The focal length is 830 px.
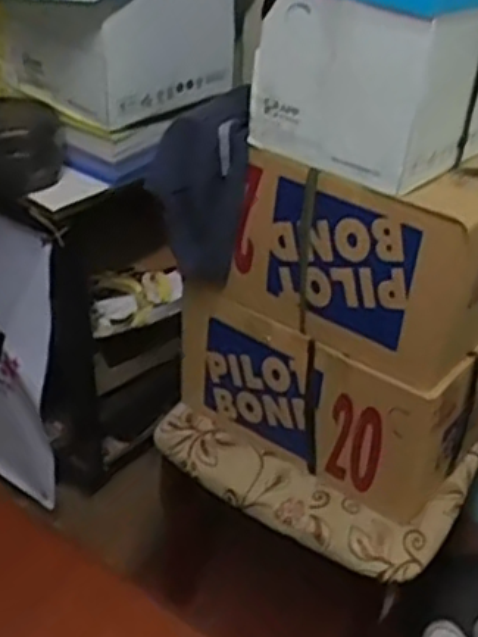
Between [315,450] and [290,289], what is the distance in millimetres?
266

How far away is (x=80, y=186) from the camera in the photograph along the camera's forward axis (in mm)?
1412

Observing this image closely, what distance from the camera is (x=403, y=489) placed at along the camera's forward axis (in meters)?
1.16

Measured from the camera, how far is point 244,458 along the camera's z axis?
1.27 metres

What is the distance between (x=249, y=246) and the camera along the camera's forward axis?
113.4 cm

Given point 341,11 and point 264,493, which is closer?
point 341,11

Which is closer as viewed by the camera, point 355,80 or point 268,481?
point 355,80

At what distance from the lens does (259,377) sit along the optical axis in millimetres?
1235

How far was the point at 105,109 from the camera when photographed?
1.33m

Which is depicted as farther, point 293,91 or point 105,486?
point 105,486

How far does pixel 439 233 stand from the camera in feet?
3.12

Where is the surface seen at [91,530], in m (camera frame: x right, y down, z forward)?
(-0.312, 0.455, 1.780)

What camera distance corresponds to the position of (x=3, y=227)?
56.70 inches

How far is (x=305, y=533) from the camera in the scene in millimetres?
1178

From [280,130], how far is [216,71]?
0.46m

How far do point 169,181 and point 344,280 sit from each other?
27.3cm

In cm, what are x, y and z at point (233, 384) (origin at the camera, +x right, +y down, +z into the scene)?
(-0.7, 10.3, 127.6)

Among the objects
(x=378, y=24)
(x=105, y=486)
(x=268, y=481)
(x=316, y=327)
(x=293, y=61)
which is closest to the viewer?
(x=378, y=24)

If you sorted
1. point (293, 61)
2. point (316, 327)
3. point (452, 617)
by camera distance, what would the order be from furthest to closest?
point (452, 617)
point (316, 327)
point (293, 61)

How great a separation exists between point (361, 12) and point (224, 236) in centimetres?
35.9

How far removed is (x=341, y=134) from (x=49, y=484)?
38.62 inches

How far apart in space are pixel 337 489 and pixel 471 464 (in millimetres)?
249

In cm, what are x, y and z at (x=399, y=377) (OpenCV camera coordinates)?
(21.1, 7.8, 106.8)
